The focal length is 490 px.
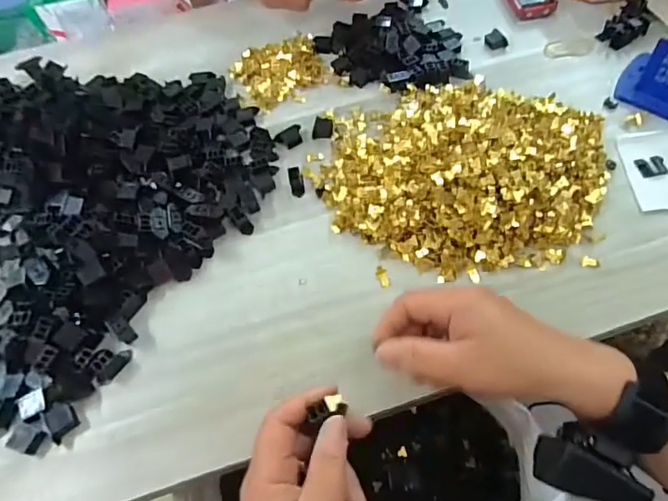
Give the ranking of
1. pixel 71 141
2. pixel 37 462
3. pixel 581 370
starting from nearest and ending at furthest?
pixel 581 370, pixel 37 462, pixel 71 141

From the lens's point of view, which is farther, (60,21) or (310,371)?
(60,21)

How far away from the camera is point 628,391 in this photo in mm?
270

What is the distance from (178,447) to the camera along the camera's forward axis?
0.383m

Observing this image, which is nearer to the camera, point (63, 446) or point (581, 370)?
point (581, 370)

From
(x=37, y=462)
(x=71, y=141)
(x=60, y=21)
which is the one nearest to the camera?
(x=37, y=462)

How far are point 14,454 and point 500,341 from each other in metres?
0.362

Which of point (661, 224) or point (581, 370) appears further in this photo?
point (661, 224)

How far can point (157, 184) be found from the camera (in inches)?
18.66

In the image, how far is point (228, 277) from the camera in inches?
17.78

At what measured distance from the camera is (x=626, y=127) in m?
0.466

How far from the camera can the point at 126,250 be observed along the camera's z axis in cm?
44.1

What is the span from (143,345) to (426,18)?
0.493 meters

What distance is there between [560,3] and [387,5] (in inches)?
8.66

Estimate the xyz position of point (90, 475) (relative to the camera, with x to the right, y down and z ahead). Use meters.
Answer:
(-0.174, 0.163, 0.383)

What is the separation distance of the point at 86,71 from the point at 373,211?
41.6 cm

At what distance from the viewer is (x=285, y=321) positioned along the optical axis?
422 millimetres

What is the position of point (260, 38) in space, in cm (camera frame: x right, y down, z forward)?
(-9.5, -28.0, 64.7)

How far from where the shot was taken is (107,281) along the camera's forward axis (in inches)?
17.05

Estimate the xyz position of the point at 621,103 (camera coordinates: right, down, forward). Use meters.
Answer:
(0.303, -0.155, 0.481)

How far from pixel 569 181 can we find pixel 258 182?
297mm

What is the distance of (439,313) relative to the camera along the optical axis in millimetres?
314

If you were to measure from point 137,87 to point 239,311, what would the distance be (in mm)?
317
